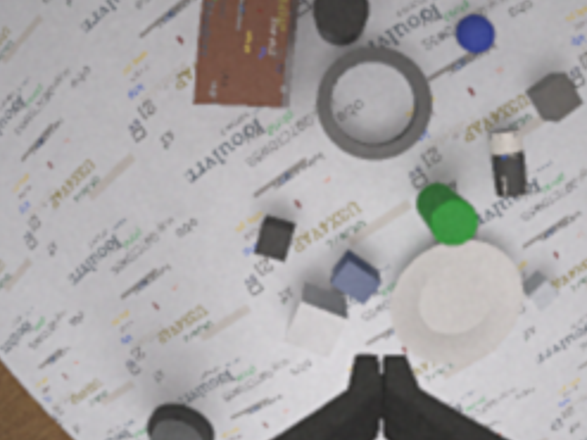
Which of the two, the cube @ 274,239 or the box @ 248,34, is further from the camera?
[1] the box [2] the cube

2

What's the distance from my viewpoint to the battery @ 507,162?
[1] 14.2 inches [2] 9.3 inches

1

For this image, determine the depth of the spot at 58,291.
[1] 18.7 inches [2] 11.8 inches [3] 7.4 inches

1

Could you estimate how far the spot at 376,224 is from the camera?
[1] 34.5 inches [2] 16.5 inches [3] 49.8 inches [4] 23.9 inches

2

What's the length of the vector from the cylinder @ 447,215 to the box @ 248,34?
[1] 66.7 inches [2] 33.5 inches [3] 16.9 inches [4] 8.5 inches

4

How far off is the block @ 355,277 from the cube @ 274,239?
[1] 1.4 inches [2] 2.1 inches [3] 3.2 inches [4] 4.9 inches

3

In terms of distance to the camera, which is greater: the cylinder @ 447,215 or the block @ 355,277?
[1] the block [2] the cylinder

1

